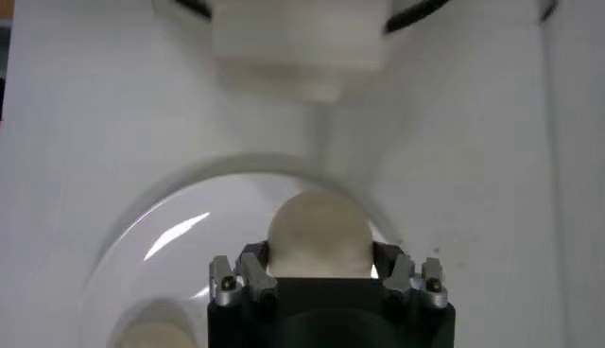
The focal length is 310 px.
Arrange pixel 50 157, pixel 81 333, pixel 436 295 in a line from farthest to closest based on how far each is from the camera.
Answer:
pixel 50 157
pixel 81 333
pixel 436 295

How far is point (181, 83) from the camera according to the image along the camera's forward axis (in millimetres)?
332

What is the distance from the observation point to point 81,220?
1.008 ft

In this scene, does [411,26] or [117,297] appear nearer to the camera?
[117,297]

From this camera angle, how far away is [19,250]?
29.9 centimetres

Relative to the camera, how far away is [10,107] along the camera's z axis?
12.24 inches

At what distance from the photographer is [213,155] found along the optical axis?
32.8 cm

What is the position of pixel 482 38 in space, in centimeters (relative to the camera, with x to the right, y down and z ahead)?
(21.6, -16.7, 37.5)

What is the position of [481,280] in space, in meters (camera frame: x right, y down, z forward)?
(0.199, 0.119, 0.348)

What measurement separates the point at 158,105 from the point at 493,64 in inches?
15.44

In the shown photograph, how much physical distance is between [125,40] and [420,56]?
33.1cm

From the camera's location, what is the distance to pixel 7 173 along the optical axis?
0.30 metres

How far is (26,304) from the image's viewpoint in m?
0.29

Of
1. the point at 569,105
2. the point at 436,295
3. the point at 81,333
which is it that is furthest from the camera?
the point at 569,105

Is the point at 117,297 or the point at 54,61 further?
the point at 54,61

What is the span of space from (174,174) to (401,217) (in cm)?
24.9

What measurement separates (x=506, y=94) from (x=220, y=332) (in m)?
0.40

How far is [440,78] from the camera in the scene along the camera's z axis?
0.36 meters

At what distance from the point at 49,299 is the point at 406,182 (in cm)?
38.1

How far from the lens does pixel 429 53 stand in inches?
14.43

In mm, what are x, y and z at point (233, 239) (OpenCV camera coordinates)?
(-74, 65, 315)

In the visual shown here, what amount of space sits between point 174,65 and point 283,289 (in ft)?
0.93
